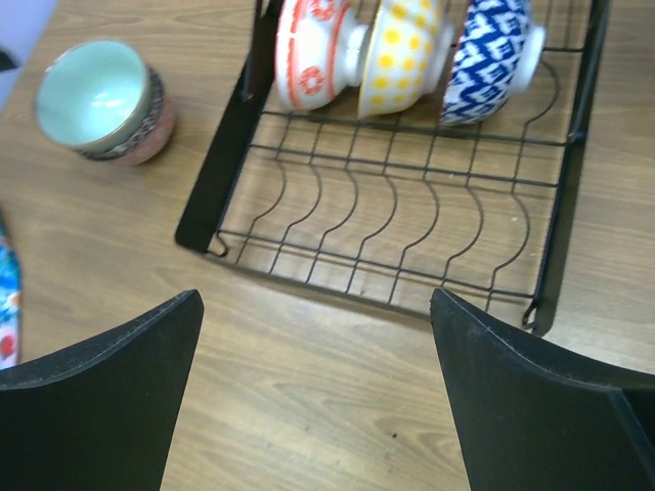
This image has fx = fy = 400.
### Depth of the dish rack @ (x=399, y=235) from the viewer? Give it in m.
About 0.354 meters

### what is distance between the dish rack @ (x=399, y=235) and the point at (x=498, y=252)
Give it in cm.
About 8.3 centimeters

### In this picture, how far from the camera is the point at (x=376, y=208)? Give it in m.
About 0.367 meters

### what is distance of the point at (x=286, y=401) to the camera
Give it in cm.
About 34.0 centimeters

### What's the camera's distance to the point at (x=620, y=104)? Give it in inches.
About 13.2 inches

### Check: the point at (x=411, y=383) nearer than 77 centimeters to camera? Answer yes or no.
Yes

